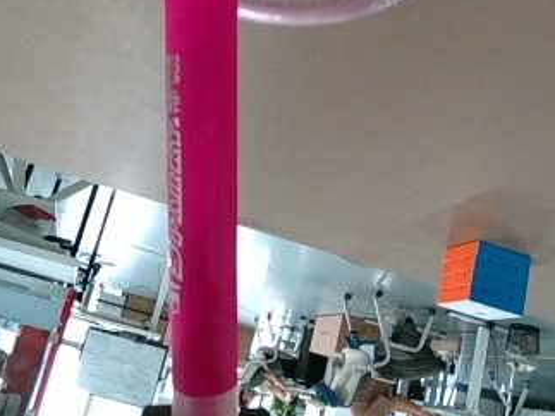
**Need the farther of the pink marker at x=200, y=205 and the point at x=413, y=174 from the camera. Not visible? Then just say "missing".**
The point at x=413, y=174

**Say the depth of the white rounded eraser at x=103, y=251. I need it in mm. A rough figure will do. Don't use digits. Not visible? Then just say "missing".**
missing

